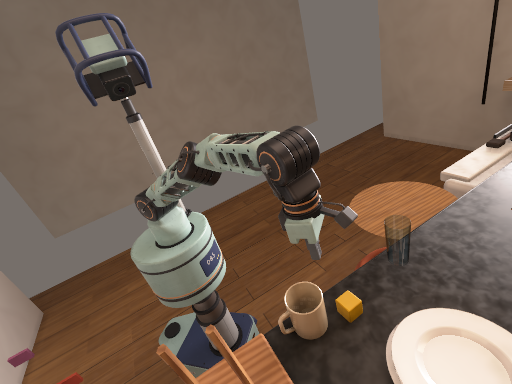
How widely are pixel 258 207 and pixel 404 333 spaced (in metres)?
2.481

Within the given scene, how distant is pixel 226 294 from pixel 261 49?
388.8 centimetres

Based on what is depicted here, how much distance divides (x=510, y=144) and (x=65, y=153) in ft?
14.659

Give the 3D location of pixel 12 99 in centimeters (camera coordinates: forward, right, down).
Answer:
(318.4, -293.2, -111.4)

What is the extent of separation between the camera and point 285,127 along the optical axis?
501.8cm

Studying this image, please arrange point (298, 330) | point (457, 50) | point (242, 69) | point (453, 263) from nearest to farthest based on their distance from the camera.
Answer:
1. point (298, 330)
2. point (453, 263)
3. point (457, 50)
4. point (242, 69)

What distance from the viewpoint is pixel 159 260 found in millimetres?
997

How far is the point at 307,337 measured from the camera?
27.13 inches

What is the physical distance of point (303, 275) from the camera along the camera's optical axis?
203.3 cm

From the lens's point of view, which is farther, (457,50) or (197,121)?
(197,121)

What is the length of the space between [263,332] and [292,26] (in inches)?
182.50

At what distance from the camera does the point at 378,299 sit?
739 mm

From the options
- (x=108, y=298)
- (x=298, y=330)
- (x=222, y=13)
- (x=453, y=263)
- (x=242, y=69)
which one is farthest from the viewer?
(x=242, y=69)

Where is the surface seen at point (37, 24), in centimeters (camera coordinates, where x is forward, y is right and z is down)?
(307.7, -254.2, -194.9)

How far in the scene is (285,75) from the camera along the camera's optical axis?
15.352 ft

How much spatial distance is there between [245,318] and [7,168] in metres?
3.738

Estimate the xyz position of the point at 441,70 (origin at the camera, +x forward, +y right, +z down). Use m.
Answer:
(2.785, 1.954, -1.280)

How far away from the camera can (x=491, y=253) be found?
2.514ft

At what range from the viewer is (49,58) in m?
3.217

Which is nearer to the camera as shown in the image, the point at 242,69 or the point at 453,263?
the point at 453,263

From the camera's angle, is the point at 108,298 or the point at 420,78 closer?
the point at 108,298

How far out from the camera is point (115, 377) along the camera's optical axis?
68.17 inches

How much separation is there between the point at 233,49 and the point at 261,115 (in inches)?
44.63
